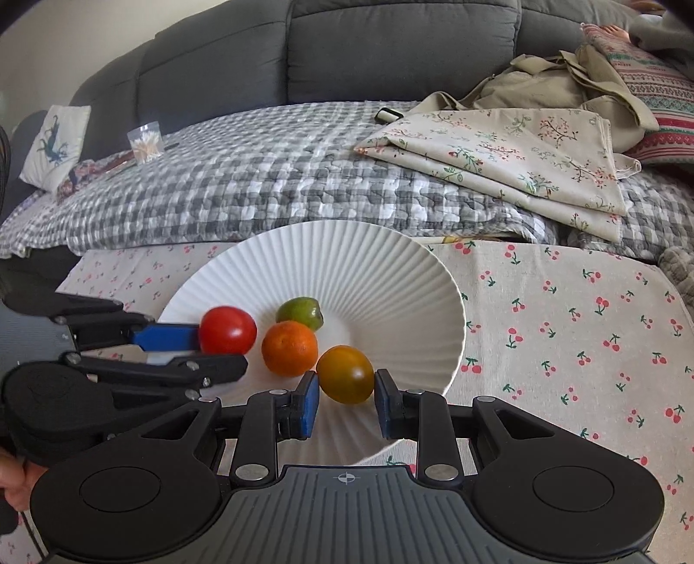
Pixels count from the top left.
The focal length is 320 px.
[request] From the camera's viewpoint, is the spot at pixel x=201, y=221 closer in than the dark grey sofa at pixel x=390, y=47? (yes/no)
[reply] yes
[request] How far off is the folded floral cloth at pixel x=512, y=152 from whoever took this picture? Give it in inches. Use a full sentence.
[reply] Relative to the camera, the folded floral cloth at pixel x=512, y=152 sits at a depth of 13.1 inches.
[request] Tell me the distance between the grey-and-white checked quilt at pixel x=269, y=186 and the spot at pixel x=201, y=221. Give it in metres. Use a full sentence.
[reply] The distance of the grey-and-white checked quilt at pixel x=269, y=186 from the spot at pixel x=201, y=221 is about 0.094 metres.
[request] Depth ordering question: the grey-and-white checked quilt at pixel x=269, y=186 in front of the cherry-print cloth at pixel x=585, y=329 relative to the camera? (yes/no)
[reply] no
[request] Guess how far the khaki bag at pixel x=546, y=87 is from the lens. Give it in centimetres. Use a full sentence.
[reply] The khaki bag at pixel x=546, y=87 is at a depth of 37.1 centimetres.
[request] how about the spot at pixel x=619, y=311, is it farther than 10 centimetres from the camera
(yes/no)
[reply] yes
